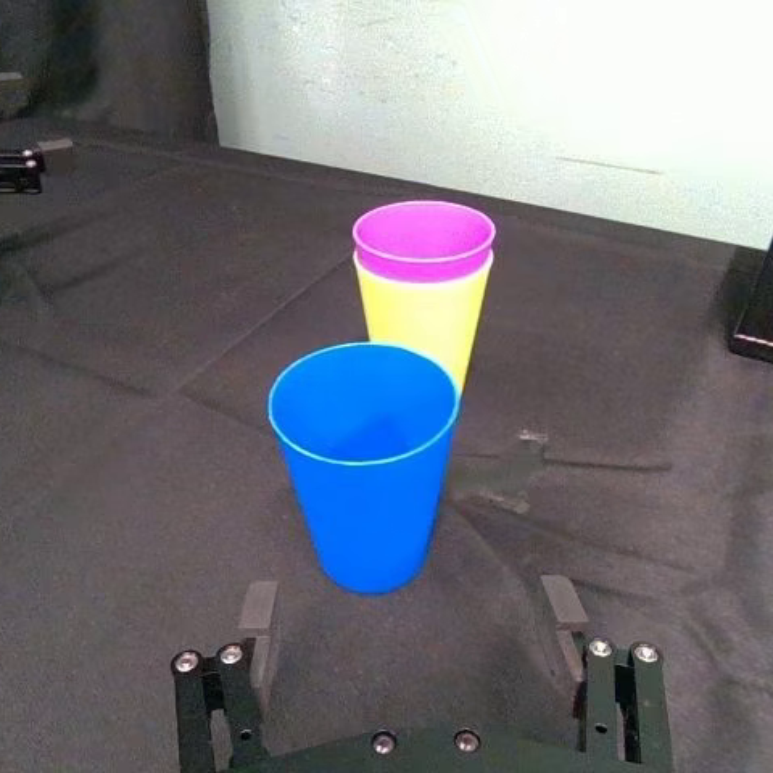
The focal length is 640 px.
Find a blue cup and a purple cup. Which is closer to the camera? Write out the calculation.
Blue cup: at (364, 414), depth ≈ 25.2 cm
Purple cup: at (406, 240), depth ≈ 31.0 cm
Depths: 25.2 < 31.0
Closer to the camera: blue cup
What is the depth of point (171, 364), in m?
0.371
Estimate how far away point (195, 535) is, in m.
0.272
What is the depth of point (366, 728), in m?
0.207
